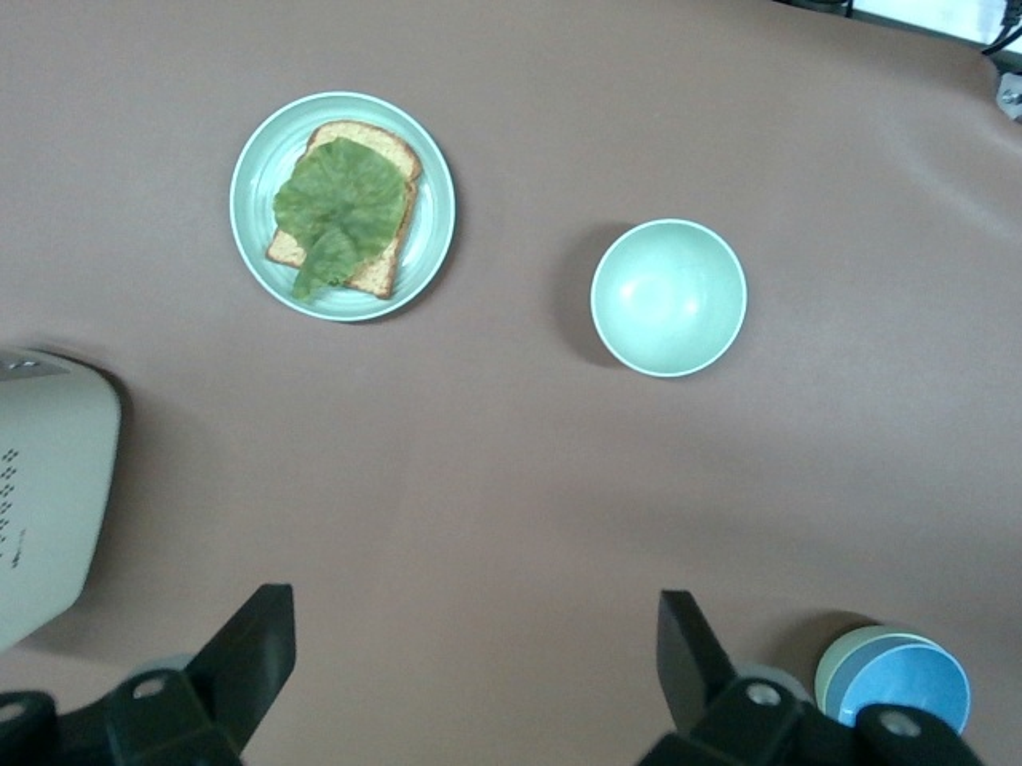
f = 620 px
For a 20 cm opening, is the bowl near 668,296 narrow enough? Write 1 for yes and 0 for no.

1

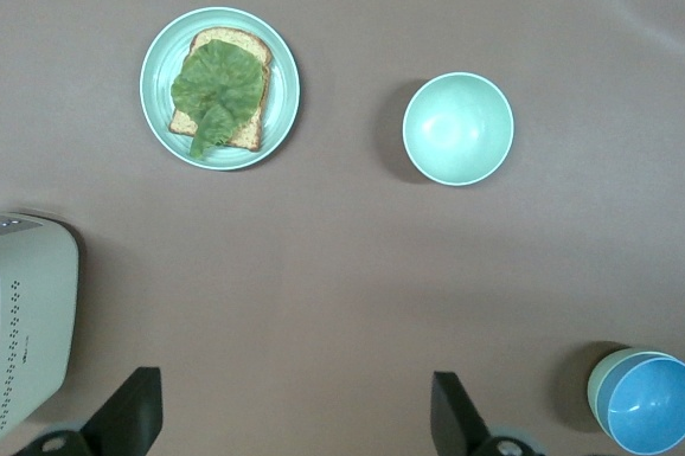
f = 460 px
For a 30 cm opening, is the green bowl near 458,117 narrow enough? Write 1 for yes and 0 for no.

1

